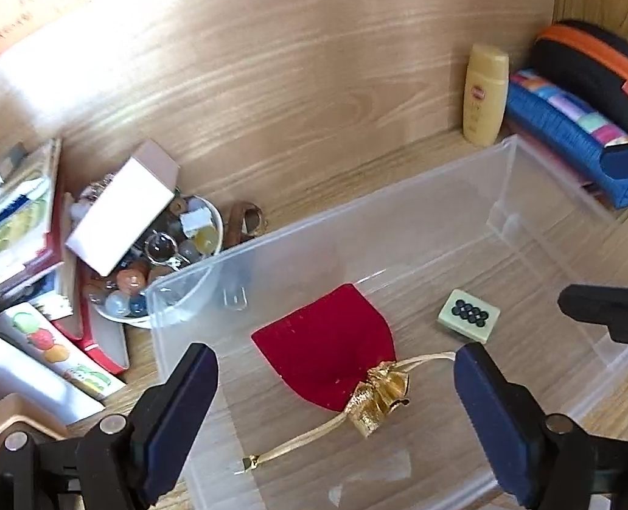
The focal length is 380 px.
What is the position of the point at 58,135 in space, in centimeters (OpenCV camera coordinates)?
(-17.9, -8.2, 20.6)

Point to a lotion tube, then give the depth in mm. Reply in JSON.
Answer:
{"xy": [486, 95], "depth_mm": 294}

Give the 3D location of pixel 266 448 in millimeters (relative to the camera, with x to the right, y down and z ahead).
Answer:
(-30, 114, 199)

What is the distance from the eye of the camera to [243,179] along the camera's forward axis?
0.988ft

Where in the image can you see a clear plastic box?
(510, 174)

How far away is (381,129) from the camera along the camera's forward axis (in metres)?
0.33

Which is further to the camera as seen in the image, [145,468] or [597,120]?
[597,120]

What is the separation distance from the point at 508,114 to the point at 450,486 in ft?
1.06

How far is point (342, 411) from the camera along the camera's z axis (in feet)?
0.59

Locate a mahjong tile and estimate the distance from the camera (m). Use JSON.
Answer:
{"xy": [469, 315], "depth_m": 0.210}

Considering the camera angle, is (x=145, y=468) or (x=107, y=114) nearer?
(x=145, y=468)

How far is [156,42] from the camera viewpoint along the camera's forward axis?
20.0cm

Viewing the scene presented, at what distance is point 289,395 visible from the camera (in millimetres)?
219

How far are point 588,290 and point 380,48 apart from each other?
9.90 inches

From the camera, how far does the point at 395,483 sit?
0.17 metres

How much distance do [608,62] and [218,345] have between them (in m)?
0.40

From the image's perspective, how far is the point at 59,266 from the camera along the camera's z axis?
179 mm

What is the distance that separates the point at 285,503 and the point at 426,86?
1.159 feet

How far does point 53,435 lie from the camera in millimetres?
158
